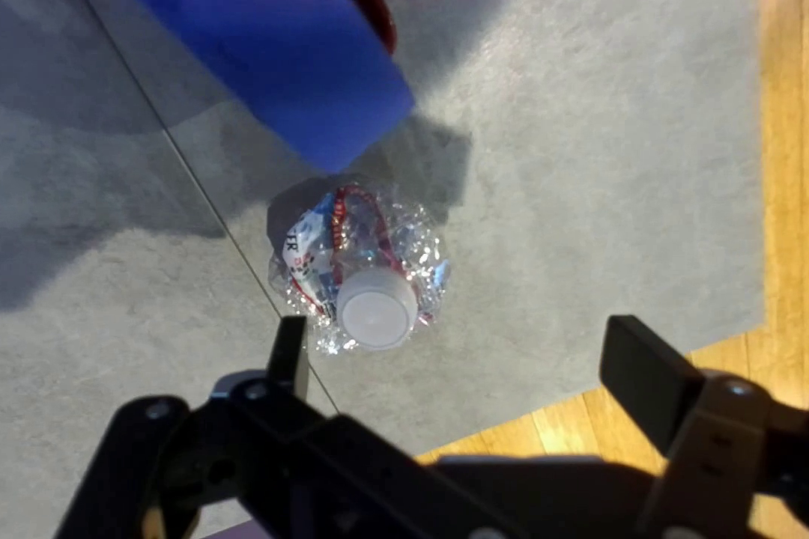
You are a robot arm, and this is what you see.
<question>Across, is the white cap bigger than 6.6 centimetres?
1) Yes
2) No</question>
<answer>2</answer>
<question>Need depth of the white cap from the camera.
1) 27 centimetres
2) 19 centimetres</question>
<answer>2</answer>
